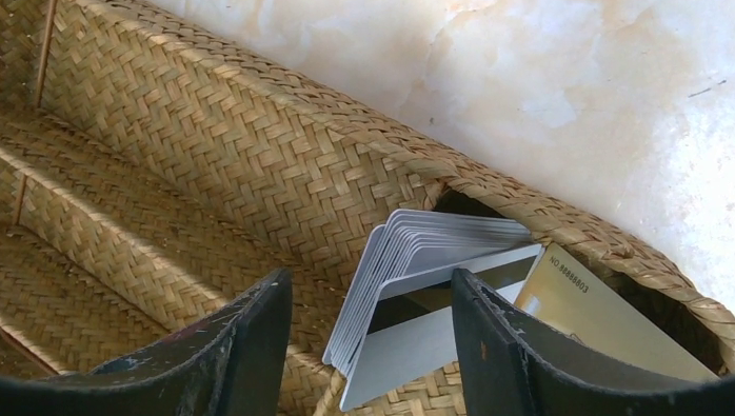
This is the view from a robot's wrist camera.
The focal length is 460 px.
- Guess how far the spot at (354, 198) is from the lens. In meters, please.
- Estimated at 0.219 meters.
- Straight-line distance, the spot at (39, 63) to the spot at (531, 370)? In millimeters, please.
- Close to 314 millimeters.
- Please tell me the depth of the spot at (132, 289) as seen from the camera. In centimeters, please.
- Approximately 25.7 centimeters.
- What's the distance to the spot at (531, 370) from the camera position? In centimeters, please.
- 7.3 centimeters.
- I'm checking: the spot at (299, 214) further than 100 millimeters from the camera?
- yes
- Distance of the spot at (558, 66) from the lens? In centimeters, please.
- Approximately 18.1 centimeters.
